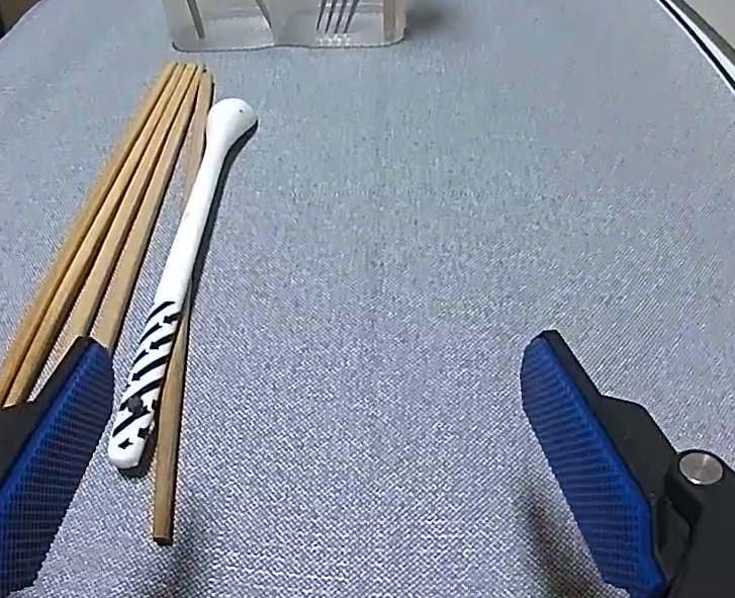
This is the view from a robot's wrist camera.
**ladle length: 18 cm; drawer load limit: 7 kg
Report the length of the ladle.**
The ladle is 18 cm long.

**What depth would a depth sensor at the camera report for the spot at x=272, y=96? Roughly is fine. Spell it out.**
twenty-nine centimetres

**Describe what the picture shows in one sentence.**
A gripper with blue-padded fingers is over a grey fabric surface holding wooden chopsticks and a white spoon with a black-striped handle, with a clear container of utensils at the top.

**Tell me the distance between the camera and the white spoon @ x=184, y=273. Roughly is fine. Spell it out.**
twenty centimetres

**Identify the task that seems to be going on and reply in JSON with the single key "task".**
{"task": "sorting or picking up utensils"}

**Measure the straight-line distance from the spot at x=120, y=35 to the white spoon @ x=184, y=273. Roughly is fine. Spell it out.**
twenty-four centimetres

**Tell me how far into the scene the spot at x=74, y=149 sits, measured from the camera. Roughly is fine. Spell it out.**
twenty-seven centimetres

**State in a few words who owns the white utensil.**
Can't tell from the photo.

